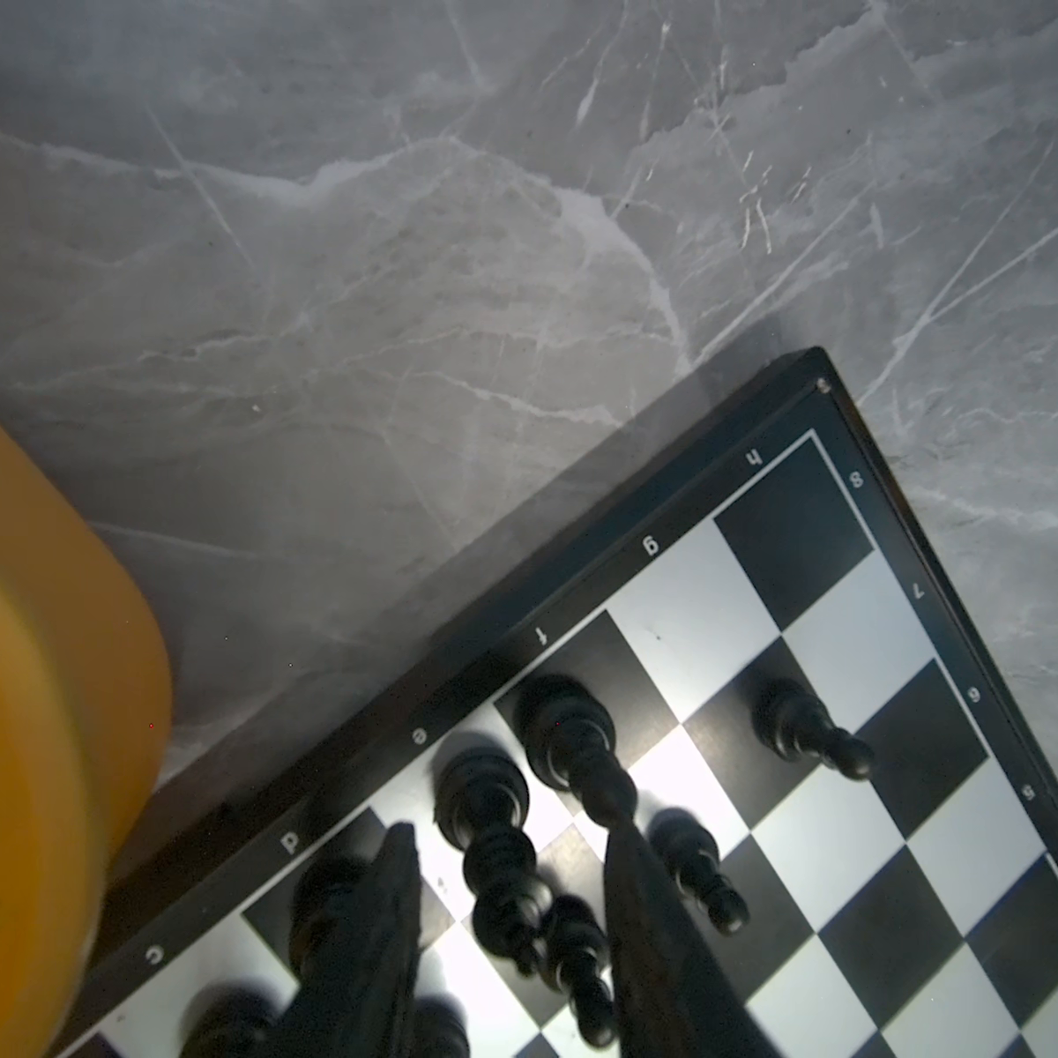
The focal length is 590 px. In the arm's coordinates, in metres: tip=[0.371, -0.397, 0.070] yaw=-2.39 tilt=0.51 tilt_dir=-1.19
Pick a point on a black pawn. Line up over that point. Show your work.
Black pawn: at (686, 846)
Where the gripper would land: (485, 784)
Gap right in the picture ≈ 0.046 m
Gap up in the picture ≈ -0.018 m
Picture right, in the arm's axes = (cos(yaw), sin(yaw)) = (cos(-2.39), sin(-2.39)) = (-0.731, -0.683)
Picture up, in the arm's axes = (-sin(yaw), cos(yaw)) = (0.683, -0.731)
Move = gap right * picture right + gap up * picture up = 0.046 * (-0.731, -0.683) + (-0.018) * (0.683, -0.731) = (-0.046, -0.018) m
New position = tip + move = (0.371, -0.397) + (-0.046, -0.018) = (0.325, -0.415) m
Distance to move = sqrt((-0.046)^2 + (-0.018)^2) = 0.049 m
Already lined up (within 0.02 m)? 0.049 >= 0.02, so no
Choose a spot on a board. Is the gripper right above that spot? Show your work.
Board: at (944, 935)
Where the gripper would land: (485, 784)
Gap right in the picture ≈ 0.122 m
Gap up in the picture ≈ -0.051 m
Picture right, in the arm's axes = (cos(yaw), sin(yaw)) = (cos(-2.39), sin(-2.39)) = (-0.731, -0.683)
Picture up, in the arm's axes = (-sin(yaw), cos(yaw)) = (0.683, -0.731)
Move = gap right * picture right + gap up * picture up = 0.122 * (-0.731, -0.683) + (-0.051) * (0.683, -0.731) = (-0.124, -0.046) m
New position = tip + move = (0.371, -0.397) + (-0.124, -0.046) = (0.247, -0.443) m
Distance to move = sqrt((-0.124)^2 + (-0.046)^2) = 0.132 m
Lined up (within 0.02 m)? 0.132 >= 0.02, so no
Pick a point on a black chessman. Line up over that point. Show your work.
Black chessman: at (797, 729)
Where the gripper would land: (485, 784)
Gap right in the picture ≈ 0.071 m
Gap up in the picture ≈ 0.006 m
Picture right, in the arm's axes = (cos(yaw), sin(yaw)) = (cos(-2.39), sin(-2.39)) = (-0.731, -0.683)
Picture up, in the arm's axes = (-sin(yaw), cos(yaw)) = (0.683, -0.731)
Move = gap right * picture right + gap up * picture up = 0.071 * (-0.731, -0.683) + 0.006 * (0.683, -0.731) = (-0.048, -0.053) m
New position = tip + move = (0.371, -0.397) + (-0.048, -0.053) = (0.323, -0.450) m
Distance to move = sqrt((-0.048)^2 + (-0.053)^2) = 0.072 m
Already lined up (within 0.02 m)? 0.072 >= 0.02, so no
